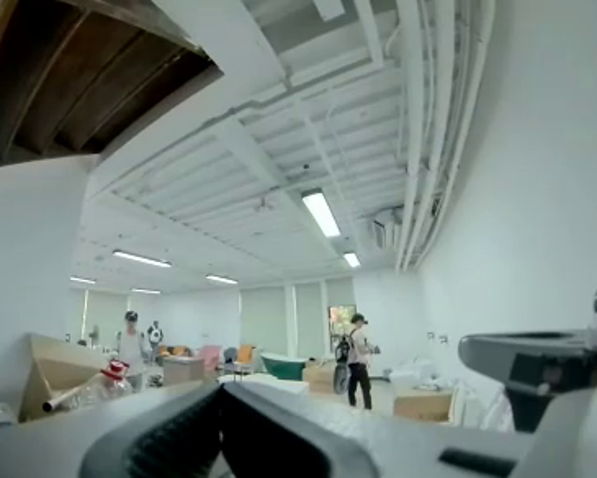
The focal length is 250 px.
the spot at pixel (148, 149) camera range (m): 1.43
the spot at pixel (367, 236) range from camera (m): 4.42
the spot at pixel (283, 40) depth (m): 1.08
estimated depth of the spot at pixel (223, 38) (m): 0.90
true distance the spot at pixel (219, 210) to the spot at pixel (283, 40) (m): 2.04
